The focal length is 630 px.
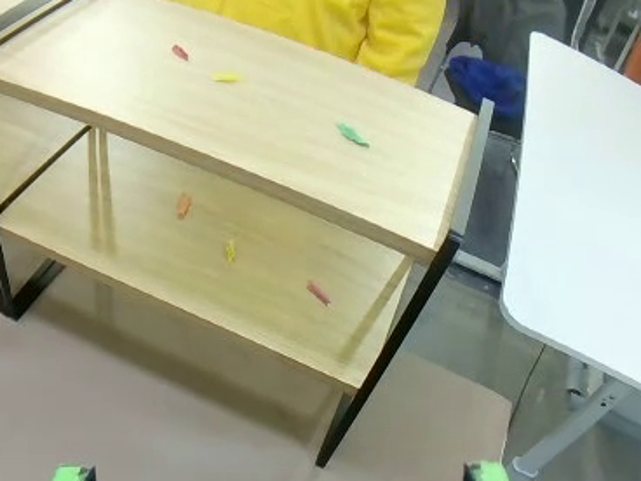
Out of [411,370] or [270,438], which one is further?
[411,370]

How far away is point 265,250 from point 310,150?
213 millimetres

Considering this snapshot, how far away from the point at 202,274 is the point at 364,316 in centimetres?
16.1

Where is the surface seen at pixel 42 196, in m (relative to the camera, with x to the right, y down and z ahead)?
(-0.296, -0.053, 0.634)

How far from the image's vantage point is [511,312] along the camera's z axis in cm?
84.8

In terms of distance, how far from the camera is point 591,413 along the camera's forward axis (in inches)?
41.05

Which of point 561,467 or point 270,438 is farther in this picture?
point 561,467

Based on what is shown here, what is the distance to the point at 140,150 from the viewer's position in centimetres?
72.8

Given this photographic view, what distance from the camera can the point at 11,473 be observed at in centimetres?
54.1

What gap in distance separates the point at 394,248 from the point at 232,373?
334mm

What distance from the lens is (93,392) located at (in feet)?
2.070

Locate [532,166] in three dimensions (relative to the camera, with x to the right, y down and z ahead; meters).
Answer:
(0.400, -0.145, 1.152)

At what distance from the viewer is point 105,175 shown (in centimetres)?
67.8

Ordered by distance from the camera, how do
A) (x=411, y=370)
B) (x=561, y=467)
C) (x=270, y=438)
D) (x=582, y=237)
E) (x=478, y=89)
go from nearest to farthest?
(x=270, y=438)
(x=411, y=370)
(x=582, y=237)
(x=561, y=467)
(x=478, y=89)

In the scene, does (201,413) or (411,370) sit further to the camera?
(411,370)

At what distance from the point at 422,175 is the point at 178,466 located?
0.370m

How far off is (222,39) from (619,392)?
842 mm

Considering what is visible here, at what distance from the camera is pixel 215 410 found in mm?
648

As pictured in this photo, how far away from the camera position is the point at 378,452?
65.0cm

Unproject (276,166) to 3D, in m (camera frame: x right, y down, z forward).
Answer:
(-0.030, -0.051, 0.433)

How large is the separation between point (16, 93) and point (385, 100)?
11.92 inches

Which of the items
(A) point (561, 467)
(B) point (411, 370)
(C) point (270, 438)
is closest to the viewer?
(C) point (270, 438)

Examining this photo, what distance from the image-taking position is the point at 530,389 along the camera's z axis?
67.74 inches
